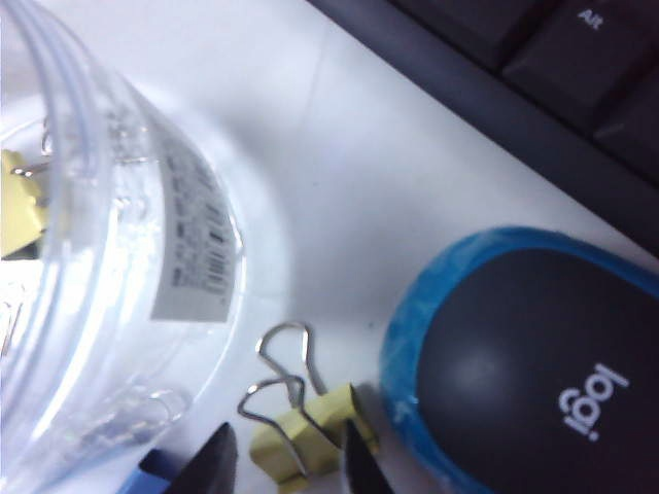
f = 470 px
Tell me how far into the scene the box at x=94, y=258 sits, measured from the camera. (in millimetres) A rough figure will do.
67
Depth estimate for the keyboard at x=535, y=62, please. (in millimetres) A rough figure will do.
102
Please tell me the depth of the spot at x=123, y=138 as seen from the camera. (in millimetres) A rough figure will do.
75
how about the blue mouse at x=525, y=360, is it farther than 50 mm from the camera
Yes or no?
yes
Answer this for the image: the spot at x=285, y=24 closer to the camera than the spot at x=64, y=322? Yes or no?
no
